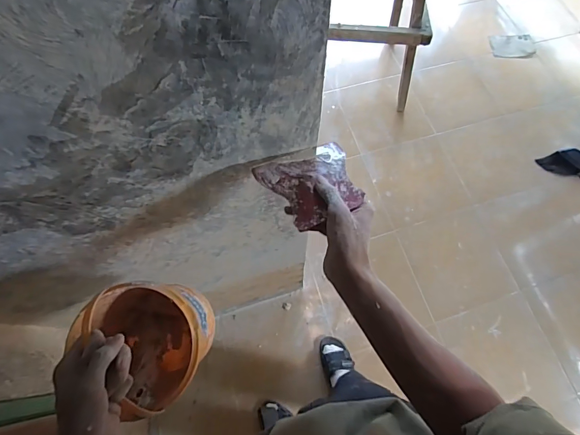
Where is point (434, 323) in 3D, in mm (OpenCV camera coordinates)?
(575, 410, 1453)

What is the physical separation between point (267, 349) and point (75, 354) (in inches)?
43.76

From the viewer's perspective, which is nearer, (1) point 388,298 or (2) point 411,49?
(1) point 388,298

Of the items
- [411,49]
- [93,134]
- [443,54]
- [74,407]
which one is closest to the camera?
[93,134]

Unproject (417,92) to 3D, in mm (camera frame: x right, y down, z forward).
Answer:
(630, -616, 1721)

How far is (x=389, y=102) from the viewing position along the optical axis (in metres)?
1.75

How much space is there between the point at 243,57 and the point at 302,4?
0.219ft

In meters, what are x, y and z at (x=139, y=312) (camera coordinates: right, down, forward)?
(-0.242, 0.151, 0.637)

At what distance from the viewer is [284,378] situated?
144.3 cm

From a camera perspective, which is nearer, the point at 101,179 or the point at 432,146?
the point at 101,179

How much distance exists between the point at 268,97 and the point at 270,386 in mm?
1303

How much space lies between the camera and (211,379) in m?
1.40

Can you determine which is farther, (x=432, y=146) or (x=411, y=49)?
(x=432, y=146)

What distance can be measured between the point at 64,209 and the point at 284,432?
1.222ft

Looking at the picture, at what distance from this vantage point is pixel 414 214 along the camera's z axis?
157.9 cm

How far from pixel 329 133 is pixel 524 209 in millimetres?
1032

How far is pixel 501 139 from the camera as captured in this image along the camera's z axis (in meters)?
1.65

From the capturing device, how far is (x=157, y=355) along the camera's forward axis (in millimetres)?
556

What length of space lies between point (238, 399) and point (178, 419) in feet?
0.66

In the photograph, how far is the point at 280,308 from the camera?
4.846ft

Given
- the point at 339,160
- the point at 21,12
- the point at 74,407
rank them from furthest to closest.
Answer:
the point at 339,160, the point at 74,407, the point at 21,12

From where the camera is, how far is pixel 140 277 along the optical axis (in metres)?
0.74

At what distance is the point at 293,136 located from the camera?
44.8cm
